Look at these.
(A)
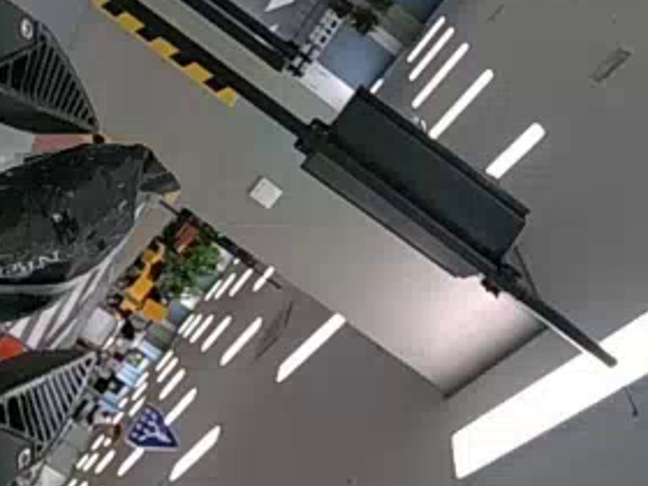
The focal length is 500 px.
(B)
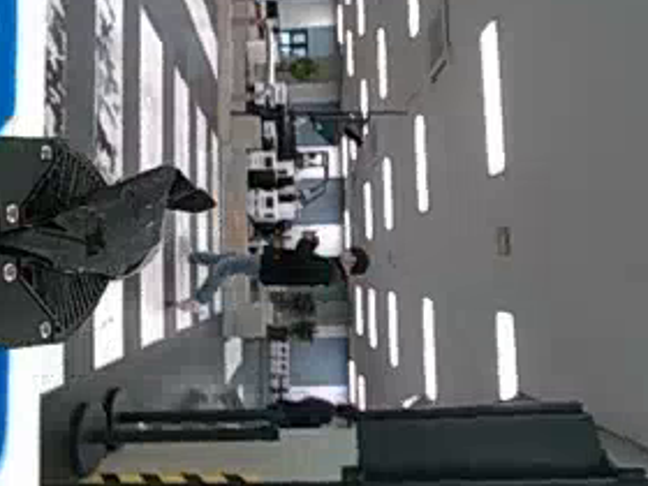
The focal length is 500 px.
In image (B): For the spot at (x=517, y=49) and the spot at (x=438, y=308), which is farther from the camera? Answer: The spot at (x=438, y=308)
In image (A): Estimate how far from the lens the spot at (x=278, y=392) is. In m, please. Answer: 5.04 meters
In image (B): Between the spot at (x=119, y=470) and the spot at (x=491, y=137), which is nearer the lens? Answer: The spot at (x=119, y=470)
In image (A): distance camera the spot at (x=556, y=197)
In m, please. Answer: 3.32 meters
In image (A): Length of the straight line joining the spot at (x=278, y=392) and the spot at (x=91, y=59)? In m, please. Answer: 3.71 meters
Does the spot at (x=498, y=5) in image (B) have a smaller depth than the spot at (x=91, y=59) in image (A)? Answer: No
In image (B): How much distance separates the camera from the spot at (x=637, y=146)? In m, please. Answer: 2.65 meters
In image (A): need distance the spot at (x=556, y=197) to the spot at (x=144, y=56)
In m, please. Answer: 2.58 meters
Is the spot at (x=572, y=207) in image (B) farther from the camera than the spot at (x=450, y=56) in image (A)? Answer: No
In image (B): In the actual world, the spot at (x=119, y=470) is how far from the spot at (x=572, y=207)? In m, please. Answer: 2.91 meters
